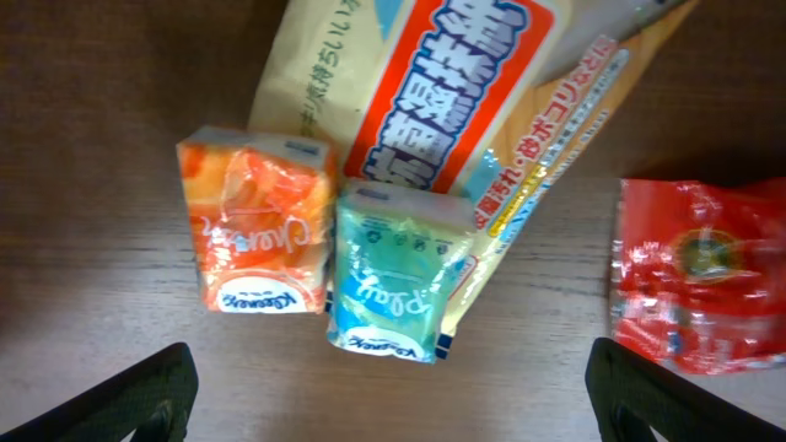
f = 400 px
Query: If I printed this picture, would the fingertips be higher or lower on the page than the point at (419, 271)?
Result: Lower.
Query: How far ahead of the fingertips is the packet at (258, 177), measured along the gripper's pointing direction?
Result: 63 mm.
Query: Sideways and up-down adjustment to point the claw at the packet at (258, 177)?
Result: 47 mm to the left, 24 mm up.
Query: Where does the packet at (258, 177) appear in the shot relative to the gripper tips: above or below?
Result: Above.
